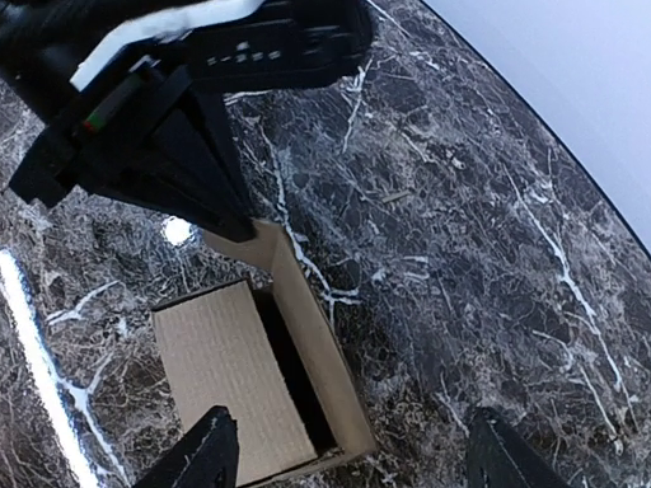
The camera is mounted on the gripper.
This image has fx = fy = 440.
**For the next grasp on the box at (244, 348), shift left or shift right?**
I'm going with left.

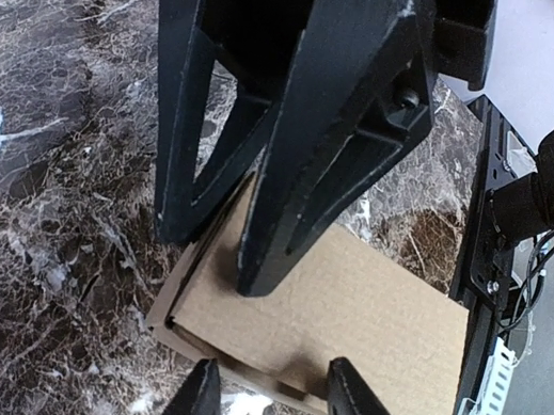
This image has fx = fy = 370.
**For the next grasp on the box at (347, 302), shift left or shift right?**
I'm going with right.

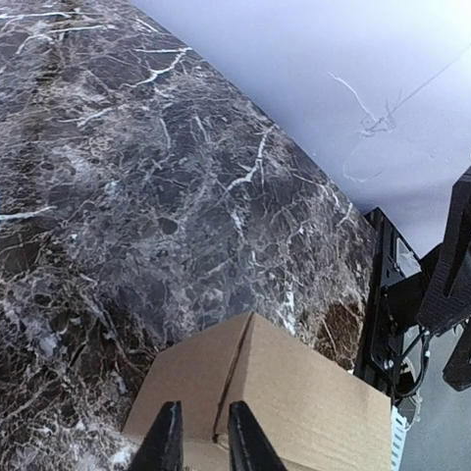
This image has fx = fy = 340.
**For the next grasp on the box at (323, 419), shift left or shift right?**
I'm going with right.

